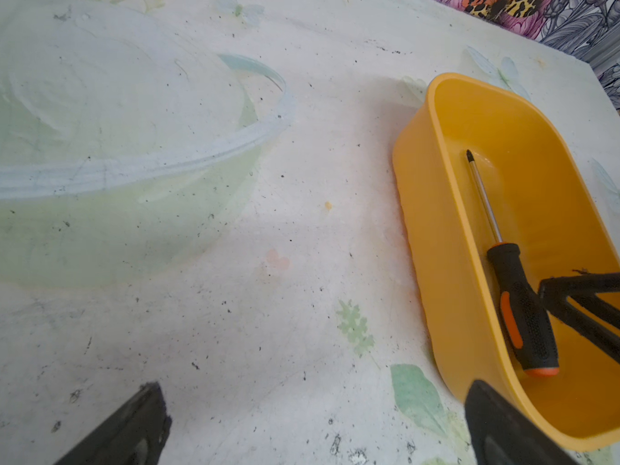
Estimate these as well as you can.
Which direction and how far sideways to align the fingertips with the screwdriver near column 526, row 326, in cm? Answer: 16.7 cm to the right
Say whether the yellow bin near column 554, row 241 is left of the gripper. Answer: no
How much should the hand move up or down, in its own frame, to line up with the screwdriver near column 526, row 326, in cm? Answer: 8.6 cm down
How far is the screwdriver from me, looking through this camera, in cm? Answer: 24.2 cm
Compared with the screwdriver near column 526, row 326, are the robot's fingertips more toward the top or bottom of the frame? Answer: bottom
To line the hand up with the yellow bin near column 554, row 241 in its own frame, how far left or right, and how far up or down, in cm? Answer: 22.1 cm to the right; 4.9 cm down
